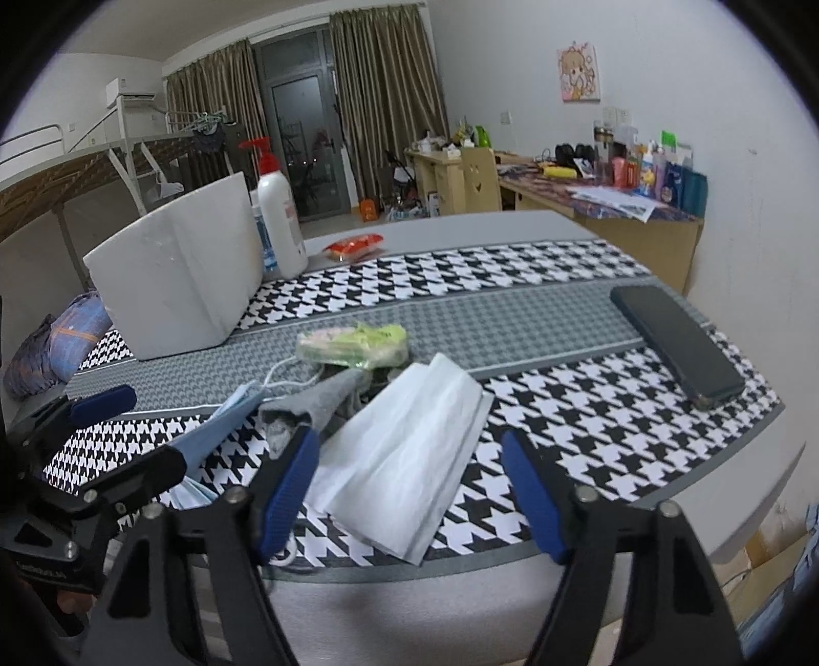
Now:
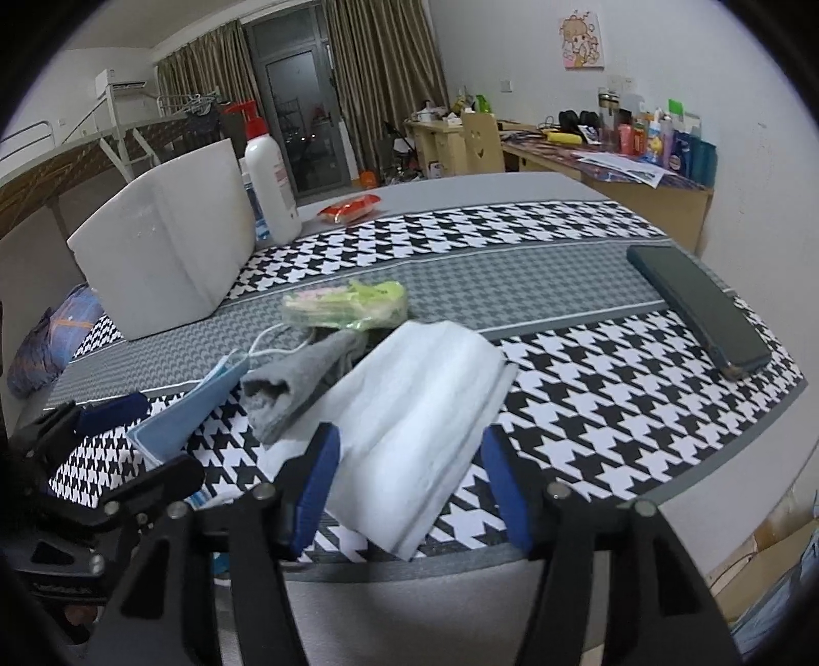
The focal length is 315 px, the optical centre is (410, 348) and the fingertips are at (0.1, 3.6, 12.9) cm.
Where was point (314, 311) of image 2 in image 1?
[326, 350]
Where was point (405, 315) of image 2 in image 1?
[407, 356]
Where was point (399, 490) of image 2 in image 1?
[404, 504]
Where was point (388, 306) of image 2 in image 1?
[392, 348]
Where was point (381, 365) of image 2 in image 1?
[388, 401]
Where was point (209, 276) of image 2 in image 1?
[222, 307]
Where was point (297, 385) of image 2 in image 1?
[318, 416]
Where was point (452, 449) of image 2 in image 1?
[445, 470]
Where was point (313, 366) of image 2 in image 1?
[330, 400]
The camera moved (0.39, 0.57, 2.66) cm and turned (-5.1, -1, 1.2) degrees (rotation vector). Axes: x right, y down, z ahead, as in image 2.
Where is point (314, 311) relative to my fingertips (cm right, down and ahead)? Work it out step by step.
Match in image 1: (326, 350)
Lens distortion: too large to triangulate
Estimated depth ~ 17.7 cm
Right of the camera ~ -5.6 cm
Down from the camera ~ -2.2 cm
From the fingertips = (right, down, depth) - fingertips = (-5.6, -2.2, 17.7) - (0.1, 3.6, 12.9) = (-5.7, -5.8, 4.8) cm
Would the fingertips close on that exact spot? no
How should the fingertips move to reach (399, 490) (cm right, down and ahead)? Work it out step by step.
Match in image 1: (404, 504)
Lens distortion: too large to triangulate
Estimated depth ~ 11.0 cm
Right of the camera ~ -0.4 cm
Down from the camera ~ 5.3 cm
From the fingertips = (right, down, depth) - fingertips = (-0.4, 5.3, 11.0) - (0.1, 3.6, 12.9) = (-0.5, 1.7, -1.9) cm
Would the fingertips close on that exact spot? maybe
